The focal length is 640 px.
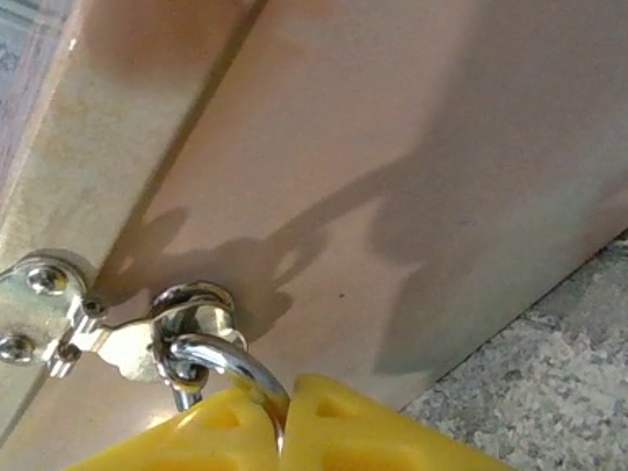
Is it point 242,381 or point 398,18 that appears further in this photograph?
point 242,381

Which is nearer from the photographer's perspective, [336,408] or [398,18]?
[398,18]

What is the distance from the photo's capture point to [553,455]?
0.10 m

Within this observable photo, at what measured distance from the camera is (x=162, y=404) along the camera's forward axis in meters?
0.11

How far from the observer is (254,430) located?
3.09 inches

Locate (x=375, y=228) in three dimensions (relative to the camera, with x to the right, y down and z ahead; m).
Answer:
(0.008, -0.001, 0.089)

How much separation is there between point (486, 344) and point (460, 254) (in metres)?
0.03

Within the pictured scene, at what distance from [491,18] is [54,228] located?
0.182 feet

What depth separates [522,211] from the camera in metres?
0.09

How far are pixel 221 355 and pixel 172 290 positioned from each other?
1.1 centimetres

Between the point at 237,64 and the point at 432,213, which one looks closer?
the point at 237,64

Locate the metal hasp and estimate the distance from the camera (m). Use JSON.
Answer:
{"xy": [43, 305], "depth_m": 0.083}

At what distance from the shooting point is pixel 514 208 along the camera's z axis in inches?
3.60

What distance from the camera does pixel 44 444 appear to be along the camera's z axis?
0.12 m

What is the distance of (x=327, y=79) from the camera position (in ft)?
0.22

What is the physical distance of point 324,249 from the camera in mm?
90

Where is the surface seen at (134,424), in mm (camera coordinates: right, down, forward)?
(-33, 34, 117)

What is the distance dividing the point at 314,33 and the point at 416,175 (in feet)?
0.09
